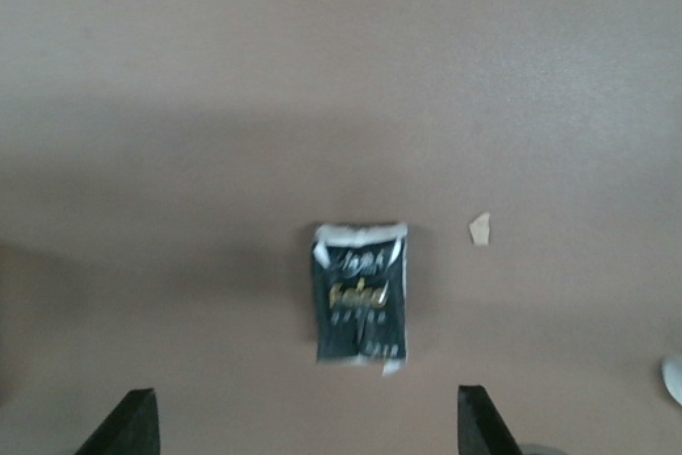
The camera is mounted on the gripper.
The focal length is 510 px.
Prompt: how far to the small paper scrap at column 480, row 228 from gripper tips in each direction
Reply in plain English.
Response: Estimate: 92 millimetres right, 34 millimetres up and 134 millimetres forward.

